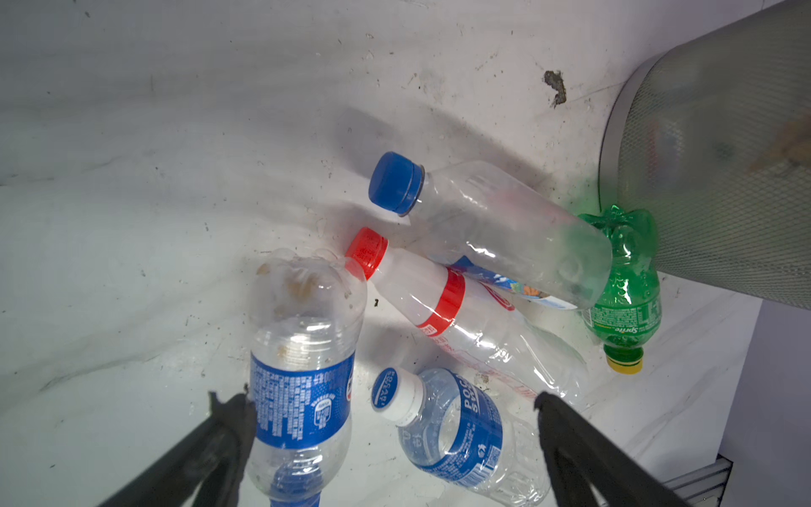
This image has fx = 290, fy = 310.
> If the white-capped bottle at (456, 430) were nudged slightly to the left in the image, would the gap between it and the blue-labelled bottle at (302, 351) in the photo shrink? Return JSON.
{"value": "yes"}
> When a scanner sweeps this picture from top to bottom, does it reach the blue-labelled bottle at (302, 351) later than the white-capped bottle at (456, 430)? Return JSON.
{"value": "no"}
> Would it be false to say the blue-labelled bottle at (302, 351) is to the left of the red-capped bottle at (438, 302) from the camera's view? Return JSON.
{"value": "no"}
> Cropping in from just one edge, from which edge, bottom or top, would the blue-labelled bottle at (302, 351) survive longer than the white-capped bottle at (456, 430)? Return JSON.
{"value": "bottom"}
